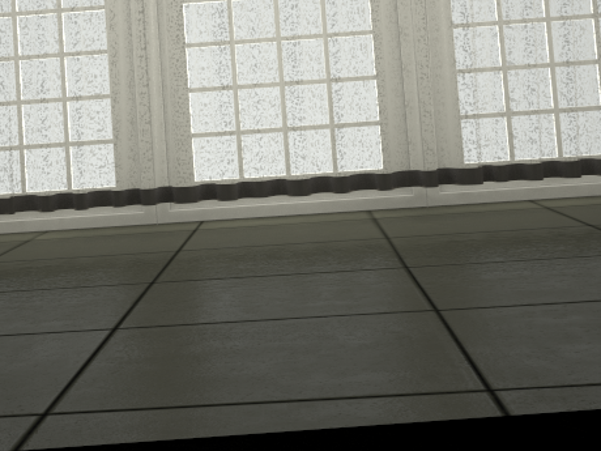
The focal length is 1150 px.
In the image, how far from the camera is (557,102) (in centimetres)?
400

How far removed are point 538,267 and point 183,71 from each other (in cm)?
165

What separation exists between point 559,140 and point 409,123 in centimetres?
51

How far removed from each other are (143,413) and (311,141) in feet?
8.12

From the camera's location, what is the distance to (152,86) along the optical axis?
396 cm

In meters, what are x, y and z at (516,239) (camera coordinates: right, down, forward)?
(0.58, 0.03, 3.23)

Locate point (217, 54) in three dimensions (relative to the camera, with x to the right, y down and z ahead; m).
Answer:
(-0.28, -0.58, 3.93)

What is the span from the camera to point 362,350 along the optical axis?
195 cm

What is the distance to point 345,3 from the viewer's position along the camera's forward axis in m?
3.99

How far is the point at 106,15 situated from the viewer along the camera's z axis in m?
3.99

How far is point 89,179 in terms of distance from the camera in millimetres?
4039

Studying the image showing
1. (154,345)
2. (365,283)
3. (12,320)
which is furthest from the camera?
(365,283)

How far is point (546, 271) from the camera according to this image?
266 cm

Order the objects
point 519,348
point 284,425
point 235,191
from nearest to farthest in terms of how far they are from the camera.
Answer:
point 284,425, point 519,348, point 235,191

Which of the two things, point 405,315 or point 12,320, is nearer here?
point 405,315

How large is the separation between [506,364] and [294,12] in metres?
2.32

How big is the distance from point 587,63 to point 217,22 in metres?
1.28

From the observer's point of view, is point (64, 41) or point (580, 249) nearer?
point (580, 249)

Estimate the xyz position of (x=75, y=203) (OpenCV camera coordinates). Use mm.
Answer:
(-777, -72, 3986)

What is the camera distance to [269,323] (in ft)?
7.32

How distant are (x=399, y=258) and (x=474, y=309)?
77 centimetres

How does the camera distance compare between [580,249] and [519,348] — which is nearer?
[519,348]

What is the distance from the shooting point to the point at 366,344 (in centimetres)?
200
